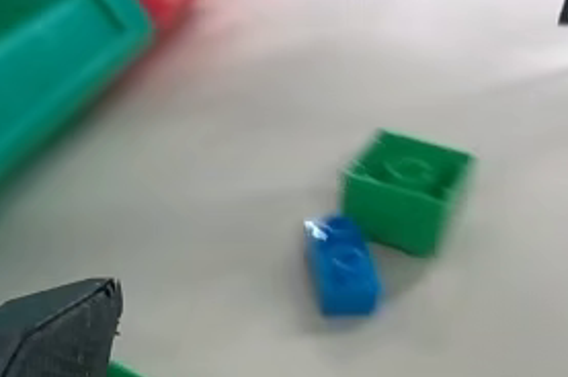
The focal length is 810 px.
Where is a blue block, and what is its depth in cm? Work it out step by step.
Location: (343, 269)
Opposite edges: (313, 274), (372, 259)
Size in pixels = sqrt((372 - 313)^2 + (274 - 259)^2) = 61 px
Physical size ≈ 1.7 cm
Distance = focal length * physical size / size in pixels = 810 * 1.7 / 61 = 22.6 cm
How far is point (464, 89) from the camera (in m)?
0.339
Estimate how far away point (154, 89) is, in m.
0.317
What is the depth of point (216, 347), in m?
0.208
